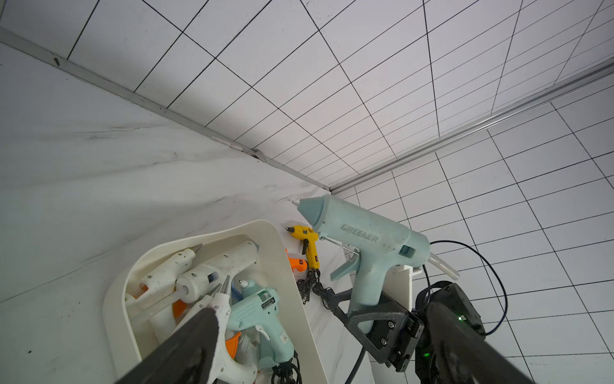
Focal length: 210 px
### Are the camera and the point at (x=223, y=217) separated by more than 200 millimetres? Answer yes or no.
yes

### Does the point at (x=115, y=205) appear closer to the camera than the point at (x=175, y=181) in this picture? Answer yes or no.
yes

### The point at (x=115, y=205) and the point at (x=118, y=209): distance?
6 millimetres

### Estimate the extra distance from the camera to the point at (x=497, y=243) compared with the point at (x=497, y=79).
95 millimetres

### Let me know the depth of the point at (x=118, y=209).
291 millimetres

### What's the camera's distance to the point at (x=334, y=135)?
622 millimetres

